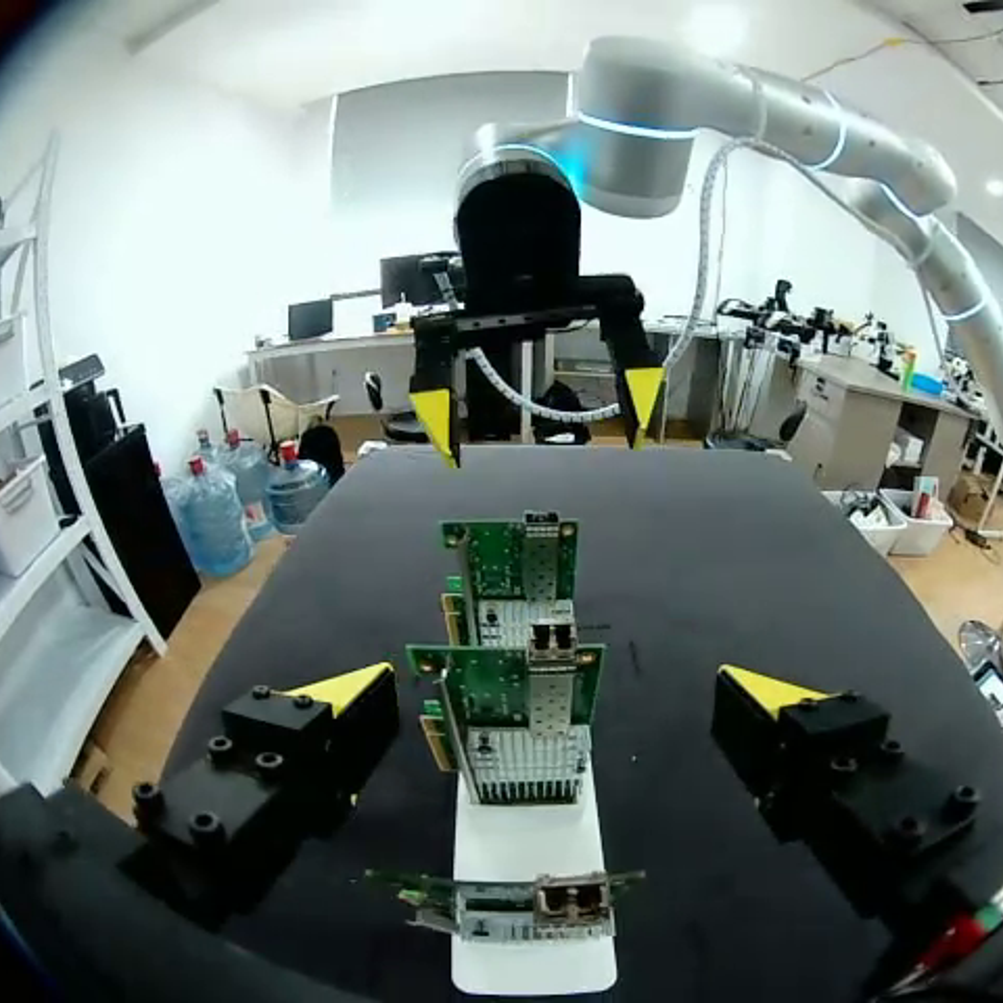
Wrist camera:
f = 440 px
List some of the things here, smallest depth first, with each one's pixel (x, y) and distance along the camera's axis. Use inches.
- green circuit board: [485, 686]; 5.7 in
- green circuit board: [533, 556]; 8.0 in
- blue water bottle: [214, 517]; 52.6 in
- white plastic bin: [882, 540]; 61.2 in
- white plastic bin: [920, 538]; 62.4 in
- white chair: [264, 414]; 64.2 in
- black office chair: [719, 439]; 69.3 in
- black office chair: [404, 425]; 77.9 in
- black computer monitor: [306, 320]; 84.8 in
- black computer monitor: [400, 276]; 89.5 in

